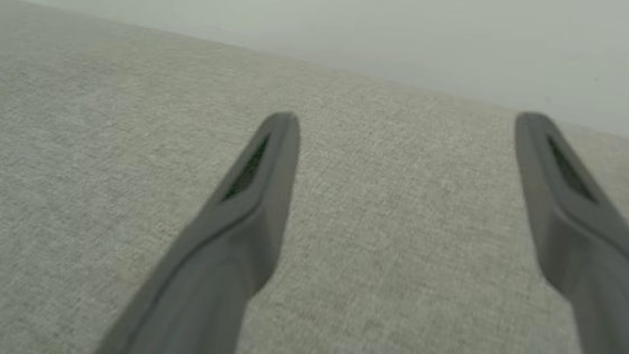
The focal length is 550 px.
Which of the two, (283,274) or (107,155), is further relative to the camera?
(107,155)

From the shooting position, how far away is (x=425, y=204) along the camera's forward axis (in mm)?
217

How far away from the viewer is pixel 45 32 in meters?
0.40

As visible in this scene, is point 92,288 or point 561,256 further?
point 92,288

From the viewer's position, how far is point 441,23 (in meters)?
0.48

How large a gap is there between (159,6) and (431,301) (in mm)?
574

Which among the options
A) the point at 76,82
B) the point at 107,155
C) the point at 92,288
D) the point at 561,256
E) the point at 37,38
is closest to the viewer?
the point at 561,256

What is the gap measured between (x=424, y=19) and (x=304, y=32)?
0.446 feet

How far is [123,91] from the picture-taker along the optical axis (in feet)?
1.01

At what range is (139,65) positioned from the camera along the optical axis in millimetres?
348

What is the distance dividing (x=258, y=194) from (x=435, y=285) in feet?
0.34

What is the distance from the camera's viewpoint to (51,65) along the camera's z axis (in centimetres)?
34.2

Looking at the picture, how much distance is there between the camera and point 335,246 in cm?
19.7

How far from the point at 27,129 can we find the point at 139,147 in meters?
0.06

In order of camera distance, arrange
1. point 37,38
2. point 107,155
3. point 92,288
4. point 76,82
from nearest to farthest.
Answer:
point 92,288 < point 107,155 < point 76,82 < point 37,38

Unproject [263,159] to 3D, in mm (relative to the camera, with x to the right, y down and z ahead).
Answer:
(-9, -3, 99)

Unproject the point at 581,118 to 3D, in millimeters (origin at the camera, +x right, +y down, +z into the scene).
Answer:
(239, -51, 456)

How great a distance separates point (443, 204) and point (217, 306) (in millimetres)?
151

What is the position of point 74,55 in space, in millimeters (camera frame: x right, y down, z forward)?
(-151, -78, 358)

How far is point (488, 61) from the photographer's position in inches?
18.77

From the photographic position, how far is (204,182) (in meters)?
0.23

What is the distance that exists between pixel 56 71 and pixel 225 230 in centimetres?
28.9
